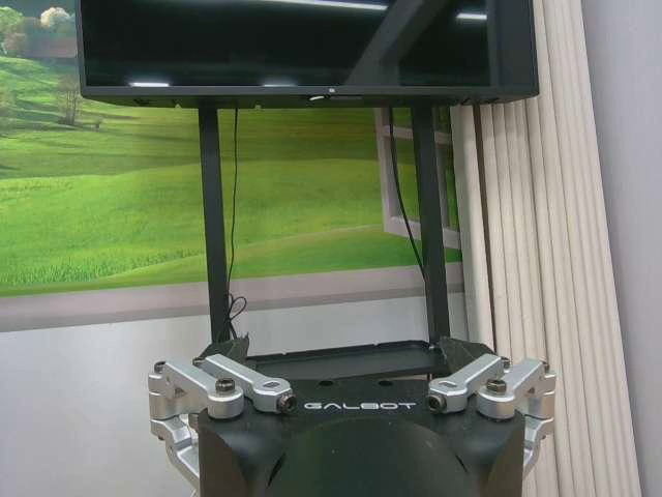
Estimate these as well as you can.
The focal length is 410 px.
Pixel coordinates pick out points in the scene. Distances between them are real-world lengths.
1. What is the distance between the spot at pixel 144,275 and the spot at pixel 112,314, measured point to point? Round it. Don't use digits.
Twelve centimetres.
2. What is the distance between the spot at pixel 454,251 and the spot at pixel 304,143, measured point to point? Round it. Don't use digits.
Fifty centimetres.
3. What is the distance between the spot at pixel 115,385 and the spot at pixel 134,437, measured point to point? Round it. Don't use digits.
Fourteen centimetres.
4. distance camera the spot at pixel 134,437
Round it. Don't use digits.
One hundred one centimetres.
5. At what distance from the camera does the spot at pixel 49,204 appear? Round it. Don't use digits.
One hundred centimetres.
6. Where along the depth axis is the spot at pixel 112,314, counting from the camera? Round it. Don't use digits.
One hundred one centimetres.
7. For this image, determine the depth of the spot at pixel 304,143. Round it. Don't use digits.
One hundred eight centimetres.
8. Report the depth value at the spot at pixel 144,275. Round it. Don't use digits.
One hundred two centimetres.
